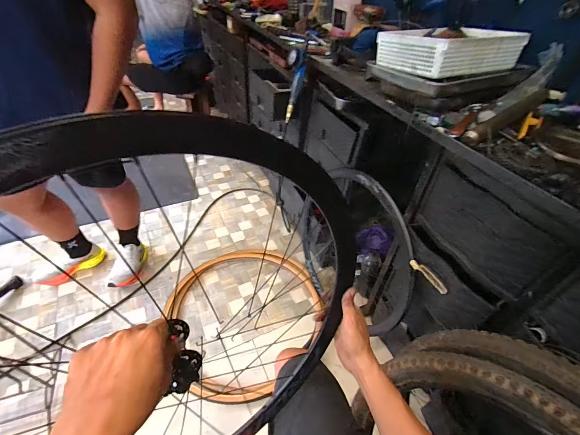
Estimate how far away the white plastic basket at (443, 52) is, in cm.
83.5
